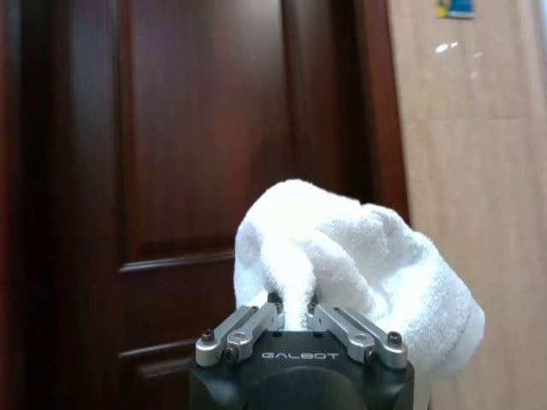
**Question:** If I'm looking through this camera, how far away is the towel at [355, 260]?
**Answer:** about 21.0 cm

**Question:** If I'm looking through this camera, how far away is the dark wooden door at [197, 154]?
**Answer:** about 66.4 cm

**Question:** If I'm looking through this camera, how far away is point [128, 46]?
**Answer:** about 65.3 cm

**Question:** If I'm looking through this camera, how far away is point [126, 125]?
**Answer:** about 63.9 cm

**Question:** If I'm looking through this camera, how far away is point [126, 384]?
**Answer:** about 59.6 cm

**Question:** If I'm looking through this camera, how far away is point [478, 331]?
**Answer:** about 21.2 cm

